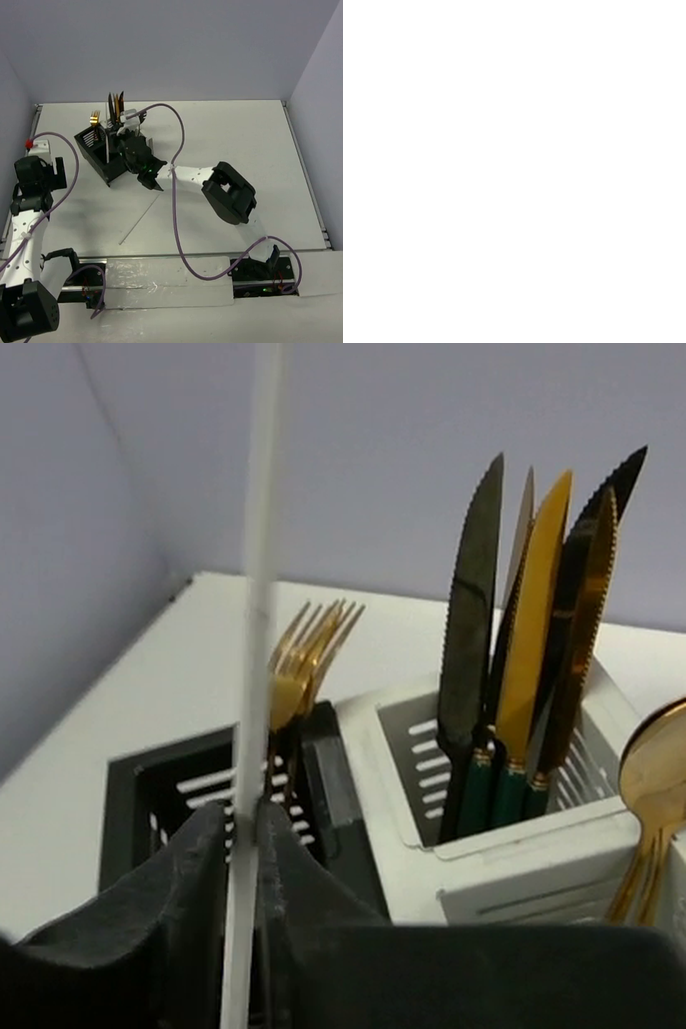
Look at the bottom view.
- Is the black caddy @ <155, 791> to the gripper's left or to its right? Answer in a sentence.
- For the black caddy @ <155, 791>, it's left.
- Is the white caddy @ <515, 841> to the gripper's left or to its right? Answer in a sentence.
- For the white caddy @ <515, 841>, it's right.
- Is the spoons @ <682, 774> to the gripper's left or to its right? Answer in a sentence.
- For the spoons @ <682, 774>, it's right.
- Is the knives @ <541, 642> to the gripper's left or to its right? Answer in a sentence.
- For the knives @ <541, 642>, it's right.
- How much more forward travel do the fingers need to be level with the spoons @ <682, 774>? Use mm. Tell me briefly.
- 31 mm in the pointing direction.
